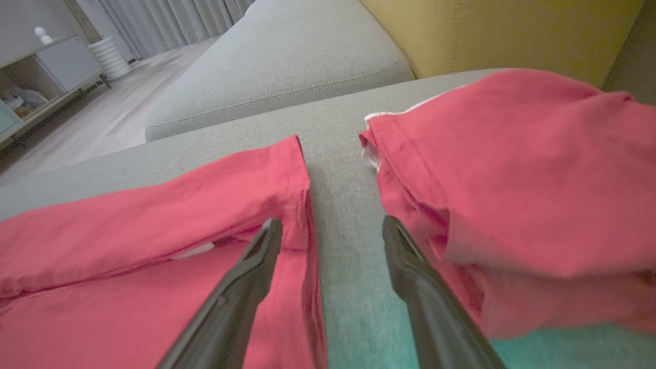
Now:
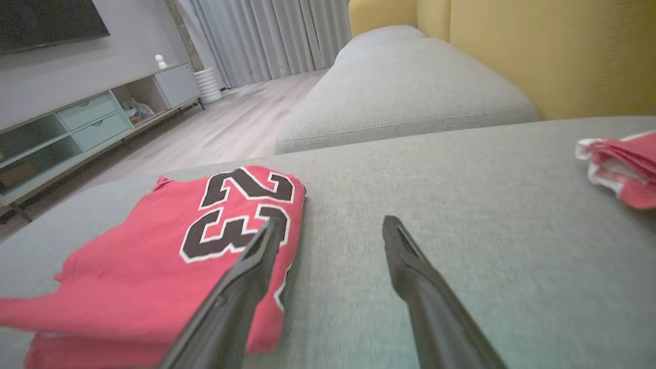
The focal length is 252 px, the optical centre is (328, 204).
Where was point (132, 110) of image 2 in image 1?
[17, 100]
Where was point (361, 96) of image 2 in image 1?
[233, 66]
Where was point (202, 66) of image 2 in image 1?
[98, 36]
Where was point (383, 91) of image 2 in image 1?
[257, 59]
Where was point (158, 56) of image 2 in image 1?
[38, 29]
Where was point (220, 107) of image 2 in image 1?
[128, 83]
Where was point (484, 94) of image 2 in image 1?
[354, 55]
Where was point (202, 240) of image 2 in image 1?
out of view
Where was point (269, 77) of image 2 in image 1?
[184, 41]
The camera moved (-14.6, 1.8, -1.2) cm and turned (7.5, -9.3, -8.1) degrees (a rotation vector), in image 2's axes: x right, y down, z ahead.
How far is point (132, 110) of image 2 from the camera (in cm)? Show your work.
Match in image 1: (17, 100)
Lens distortion: too large to triangulate
Estimated depth: about 217.9 cm
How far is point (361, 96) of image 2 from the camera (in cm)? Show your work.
Match in image 1: (233, 66)
Lens distortion: small
Without the rotation = (233, 66) rotated by (-7.5, 9.3, 8.1) degrees = (297, 103)
Disparity in x = 297 - 361 = -64 px
Pixels from centre = 297 - 328 = -31 px
Depth = (focal length * move right - pixels from centre * move ahead) / disparity = (252 * (-14.6) - (-31) * (-1.2)) / (-64) = (-3679.2 - 37.2) / (-64) = -3716.4 / (-64) = 58.1 cm
